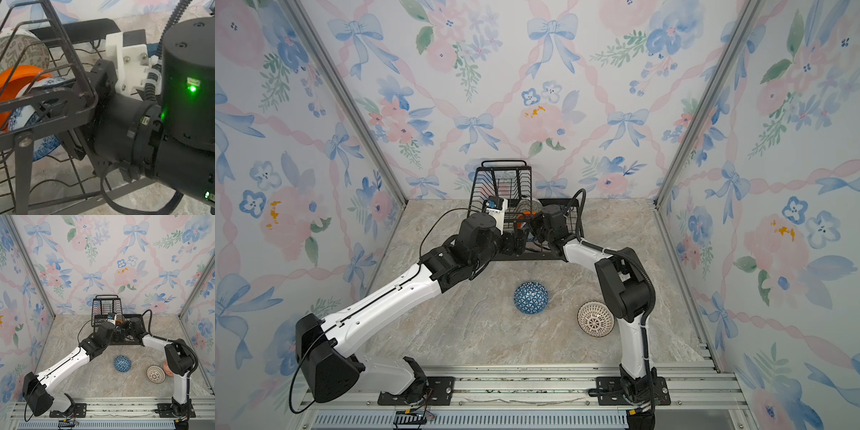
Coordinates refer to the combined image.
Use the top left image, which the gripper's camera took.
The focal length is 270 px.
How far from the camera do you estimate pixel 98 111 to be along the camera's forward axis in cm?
24.0

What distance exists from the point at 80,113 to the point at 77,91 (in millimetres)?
19

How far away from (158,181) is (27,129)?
113 millimetres

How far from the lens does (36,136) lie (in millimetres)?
173

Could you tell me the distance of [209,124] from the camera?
15.7 cm

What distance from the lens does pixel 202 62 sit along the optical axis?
0.471 ft

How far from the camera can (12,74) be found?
0.348m

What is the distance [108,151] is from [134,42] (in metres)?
0.119

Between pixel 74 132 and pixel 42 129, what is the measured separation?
0.217ft

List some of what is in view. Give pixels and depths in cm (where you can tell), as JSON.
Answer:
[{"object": "pale green bowl", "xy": [12, 57], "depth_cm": 37.9}, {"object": "orange bowl", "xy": [10, 90]}]

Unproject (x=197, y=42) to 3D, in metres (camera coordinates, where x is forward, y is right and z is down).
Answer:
(0.158, 0.050, -0.035)

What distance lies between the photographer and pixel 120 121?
233 mm

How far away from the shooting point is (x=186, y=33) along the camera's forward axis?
165 millimetres

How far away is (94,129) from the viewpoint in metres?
0.241

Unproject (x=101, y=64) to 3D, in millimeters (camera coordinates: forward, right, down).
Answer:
(238, -6, -35)
